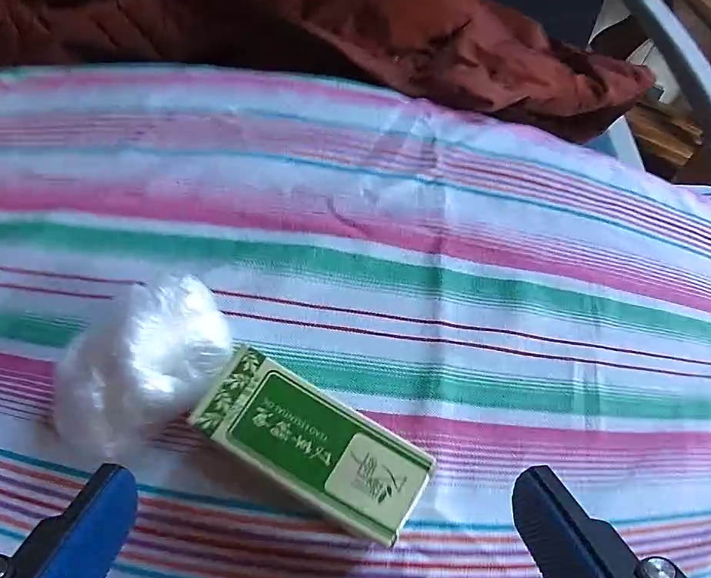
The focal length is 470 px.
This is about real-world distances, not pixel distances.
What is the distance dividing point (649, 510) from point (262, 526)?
16.3 centimetres

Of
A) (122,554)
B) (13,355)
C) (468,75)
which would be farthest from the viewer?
(468,75)

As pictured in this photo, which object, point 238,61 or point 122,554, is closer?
point 122,554

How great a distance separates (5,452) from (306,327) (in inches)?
5.13

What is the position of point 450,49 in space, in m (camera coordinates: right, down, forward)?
(0.071, -0.177, 0.312)

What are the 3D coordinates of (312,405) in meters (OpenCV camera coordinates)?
(-0.012, 0.034, 0.137)

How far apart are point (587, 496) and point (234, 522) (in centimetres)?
13.8

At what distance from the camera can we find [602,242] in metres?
0.223

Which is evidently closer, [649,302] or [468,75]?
[649,302]

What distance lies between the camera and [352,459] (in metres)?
0.131

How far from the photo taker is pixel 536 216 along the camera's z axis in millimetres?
223

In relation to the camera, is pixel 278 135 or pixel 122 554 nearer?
pixel 122 554

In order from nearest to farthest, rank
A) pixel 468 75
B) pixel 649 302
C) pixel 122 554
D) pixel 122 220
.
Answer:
pixel 122 554
pixel 122 220
pixel 649 302
pixel 468 75

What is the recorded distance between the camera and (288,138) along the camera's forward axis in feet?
0.731

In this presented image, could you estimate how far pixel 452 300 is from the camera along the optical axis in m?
0.194

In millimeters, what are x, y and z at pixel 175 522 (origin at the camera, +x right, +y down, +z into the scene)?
(-61, 79, 138)

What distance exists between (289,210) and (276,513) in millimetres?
124

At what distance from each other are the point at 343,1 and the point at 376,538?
0.328 m

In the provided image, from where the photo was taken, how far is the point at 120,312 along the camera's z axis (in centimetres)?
13.8

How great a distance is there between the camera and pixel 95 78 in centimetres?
23.5

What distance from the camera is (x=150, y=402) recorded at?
0.132m

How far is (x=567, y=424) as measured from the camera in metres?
0.176

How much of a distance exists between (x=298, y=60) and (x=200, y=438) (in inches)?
9.34
